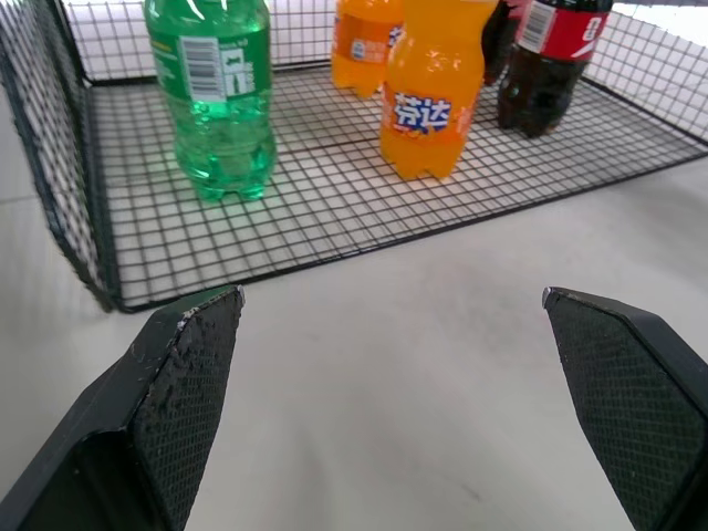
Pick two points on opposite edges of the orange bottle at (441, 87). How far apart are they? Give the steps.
Physical size: about 5.8 cm
Opposite edges: (386, 78), (477, 94)
Size in the image = sqrt((477 - 386)^2 + (94 - 78)^2) = 92 px
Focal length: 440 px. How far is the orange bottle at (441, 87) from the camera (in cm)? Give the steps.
Depth = focal length * physical size / size in the image = 440 * 5.8 / 92 = 27.7 cm
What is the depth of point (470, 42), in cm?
25.6
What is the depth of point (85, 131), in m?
0.313
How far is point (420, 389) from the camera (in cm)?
18.3
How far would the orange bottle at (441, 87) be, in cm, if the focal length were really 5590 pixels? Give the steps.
Depth = focal length * physical size / size in the image = 5590 * 5.8 / 92 = 352.4 cm
